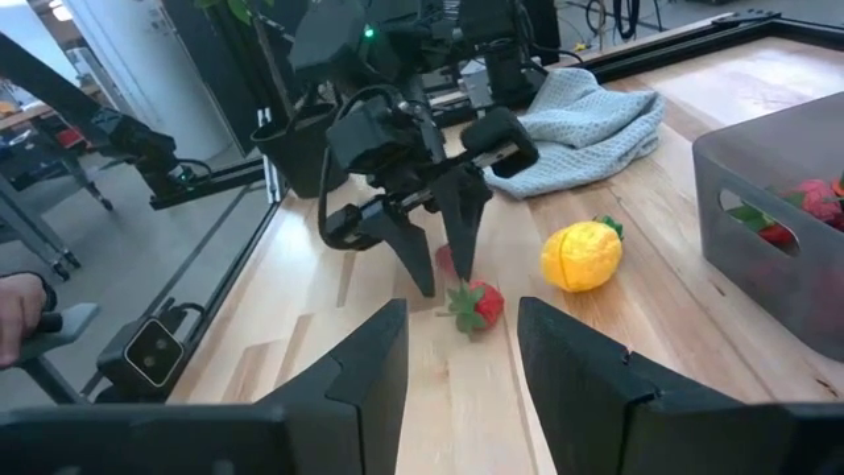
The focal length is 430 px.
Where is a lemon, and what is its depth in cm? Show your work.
Position in the image: (582, 251)
Edges: (542, 253), (621, 253)
Apparent size = 621 - 542 = 79 px
True size ~ 5.1 cm
Distance from the camera = focal length * true size / apparent size = 430 * 5.1 / 79 = 27.8 cm
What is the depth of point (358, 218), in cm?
35.3
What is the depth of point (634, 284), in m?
0.300
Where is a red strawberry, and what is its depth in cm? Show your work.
Position in the image: (476, 305)
Edges: (456, 315), (500, 294)
Apparent size = sqrt((500 - 456)**2 + (315 - 294)**2) = 49 px
True size ~ 3.5 cm
Distance from the camera = focal length * true size / apparent size = 430 * 3.5 / 49 = 30.7 cm
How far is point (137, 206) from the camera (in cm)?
374.1
